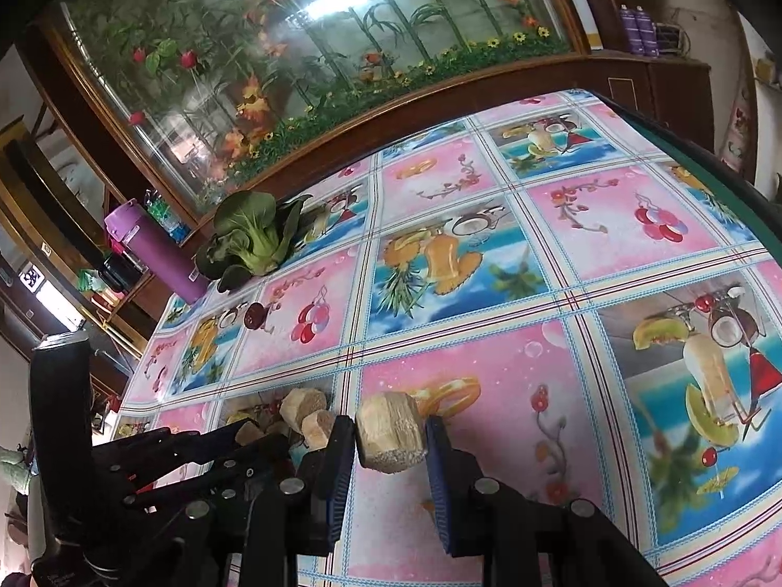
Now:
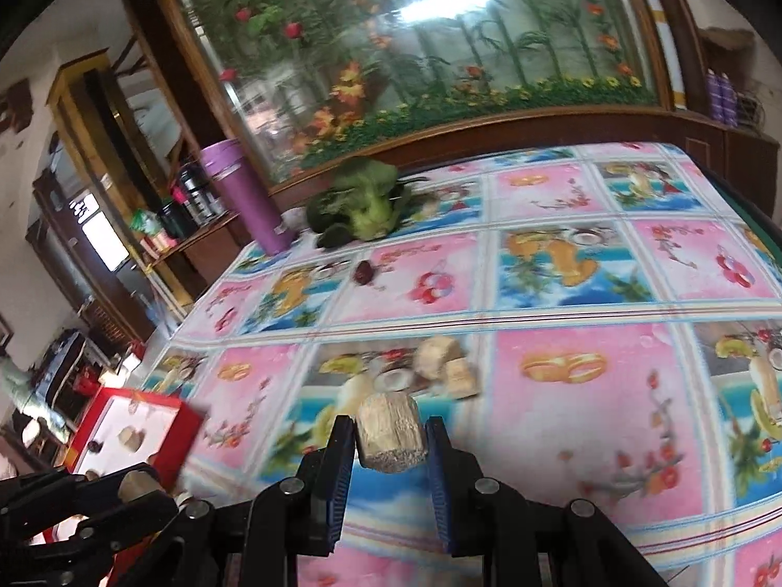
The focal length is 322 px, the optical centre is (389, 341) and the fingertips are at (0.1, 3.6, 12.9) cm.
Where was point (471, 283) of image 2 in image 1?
[345, 310]
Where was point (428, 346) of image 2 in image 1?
[286, 405]
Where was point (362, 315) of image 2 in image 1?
[254, 364]
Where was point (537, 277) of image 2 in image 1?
[411, 289]
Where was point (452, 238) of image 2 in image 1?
[335, 257]
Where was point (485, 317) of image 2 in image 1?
[353, 351]
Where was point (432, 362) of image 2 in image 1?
[292, 419]
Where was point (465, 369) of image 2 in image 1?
[318, 424]
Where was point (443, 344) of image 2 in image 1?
[297, 400]
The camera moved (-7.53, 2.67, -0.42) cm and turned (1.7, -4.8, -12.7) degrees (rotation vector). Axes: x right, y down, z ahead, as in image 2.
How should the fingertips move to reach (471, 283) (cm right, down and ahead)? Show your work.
Match in image 1: (345, 310)
Lens distortion: small
Corrected for the turn = (345, 310) rotated by (-1.7, 4.8, 12.7) degrees = (379, 314)
Shift in x = 379 - 471 = -92 px
Pixels from centre = 379 - 389 = -10 px
Depth = (focal length × move right - pixels from centre × move ahead) / shift = (322 × (-7.53) - (-10) × (-0.42)) / (-92) = (-2424.66 - 4.2) / (-92) = -2428.86 / (-92) = 26.4 cm
Right of the camera ≈ 6.9 cm
Down from the camera ≈ -4.9 cm
Offset = (right, down, depth) - fingertips = (6.9, -4.9, 26.4) - (0.1, 3.6, 12.9) = (6.8, -8.5, 13.5) cm
If I closed now, would that point be between the fingertips? no
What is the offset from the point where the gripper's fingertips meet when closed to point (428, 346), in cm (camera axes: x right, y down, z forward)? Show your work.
Match in image 1: (286, 405)
Lens distortion: small
Corrected for the turn = (286, 405) rotated by (-1.7, 4.8, 12.7) degrees = (302, 392)
Shift in x = 302 - 428 = -126 px
Pixels from centre = 302 - 389 = -87 px
Depth = (focal length × move right - pixels from centre × move ahead) / shift = (322 × (-7.53) - (-87) × (-0.42)) / (-126) = (-2424.66 - 36.54) / (-126) = -2461.2 / (-126) = 19.5 cm
Right of the camera = (x - centre x) × depth / focal length = (428 - 389) × 19.5 / 322 = 2.4 cm
Down from the camera = (y - centre y) × depth / focal length = (346 - 341) × 19.5 / 322 = 0.3 cm
Offset = (right, down, depth) - fingertips = (2.4, 0.3, 19.5) - (0.1, 3.6, 12.9) = (2.3, -3.3, 6.6) cm
If I closed now, would that point be between the fingertips? no
